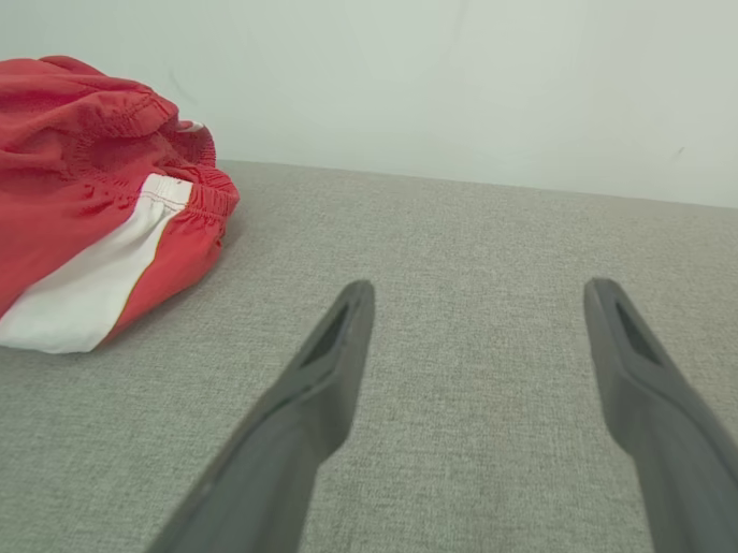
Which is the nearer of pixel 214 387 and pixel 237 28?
pixel 214 387

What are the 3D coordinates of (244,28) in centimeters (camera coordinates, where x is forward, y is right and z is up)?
(60.3, -13.2, 27.1)

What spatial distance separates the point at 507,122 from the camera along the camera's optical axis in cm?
59.1

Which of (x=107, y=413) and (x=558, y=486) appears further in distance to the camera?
(x=107, y=413)

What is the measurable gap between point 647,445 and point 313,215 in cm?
34.3

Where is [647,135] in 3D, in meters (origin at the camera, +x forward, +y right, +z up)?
(0.560, 0.324, 0.166)

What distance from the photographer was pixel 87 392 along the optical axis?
261 millimetres

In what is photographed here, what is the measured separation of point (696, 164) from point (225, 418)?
58.9 cm

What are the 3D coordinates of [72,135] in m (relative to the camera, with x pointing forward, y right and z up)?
(0.304, -0.153, 0.074)

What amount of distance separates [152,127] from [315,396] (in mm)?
294

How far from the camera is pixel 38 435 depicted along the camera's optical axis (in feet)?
0.80

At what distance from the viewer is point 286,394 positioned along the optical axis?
8.3 cm

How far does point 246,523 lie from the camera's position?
67 millimetres

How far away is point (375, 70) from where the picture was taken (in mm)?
594

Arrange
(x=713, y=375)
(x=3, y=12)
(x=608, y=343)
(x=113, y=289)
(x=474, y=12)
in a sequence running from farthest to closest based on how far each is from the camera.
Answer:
(x=3, y=12) → (x=474, y=12) → (x=113, y=289) → (x=713, y=375) → (x=608, y=343)

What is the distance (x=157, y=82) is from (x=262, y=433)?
0.67 metres

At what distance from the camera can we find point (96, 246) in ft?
0.94

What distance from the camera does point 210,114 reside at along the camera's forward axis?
0.66 meters

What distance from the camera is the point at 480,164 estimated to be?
0.62 metres

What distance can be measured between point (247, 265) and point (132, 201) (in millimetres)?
70

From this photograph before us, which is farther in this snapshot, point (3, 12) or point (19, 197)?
point (3, 12)

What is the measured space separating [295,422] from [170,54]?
25.70 inches

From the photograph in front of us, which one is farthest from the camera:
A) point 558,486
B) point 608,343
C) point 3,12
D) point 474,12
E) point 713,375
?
point 3,12
